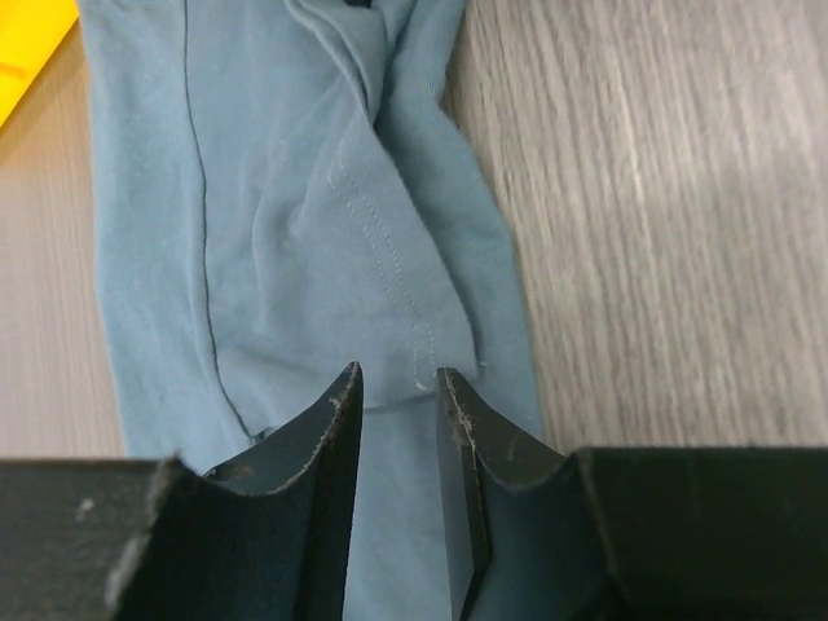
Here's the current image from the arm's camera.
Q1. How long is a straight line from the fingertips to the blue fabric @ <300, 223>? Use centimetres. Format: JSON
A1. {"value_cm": 6.5}

